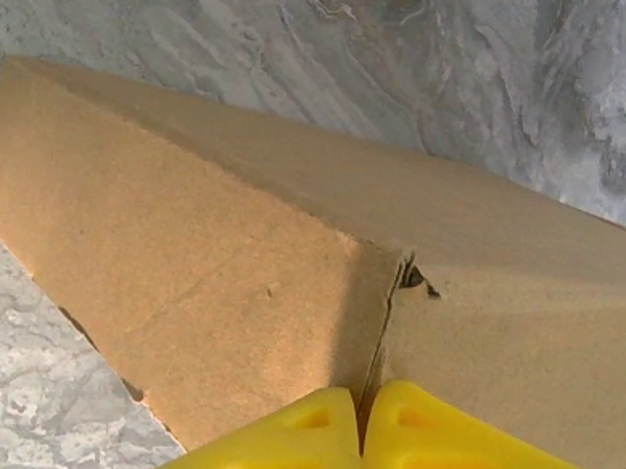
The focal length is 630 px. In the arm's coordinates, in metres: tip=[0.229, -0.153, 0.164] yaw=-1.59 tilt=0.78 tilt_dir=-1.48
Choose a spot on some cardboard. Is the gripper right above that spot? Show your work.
Cardboard: pixel (247, 258)
Where the gripper would land: (270, 364)
Gap right in the picture ≈ 0.002 m
Gap up in the picture ≈ 0.017 m
Picture right, in the arm's axes = (cos(yaw), sin(yaw)) = (cos(-1.59), sin(-1.59)) = (-0.019, -1.000)
Picture up, in the arm's axes = (-sin(yaw), cos(yaw)) = (1.000, -0.019)
Move = gap right · picture right + gap up · picture up = 0.002 · (-0.019, -1.000) + 0.017 · (1.000, -0.019) = (0.017, -0.002) m
Goal = tip + move = (0.229, -0.153) + (0.017, -0.002) = (0.246, -0.155) m
Distance to move = √(0.017² + (-0.002)²) = 0.017 m
Lined up (within 0.02 m)? 0.017 < 0.02, so yes
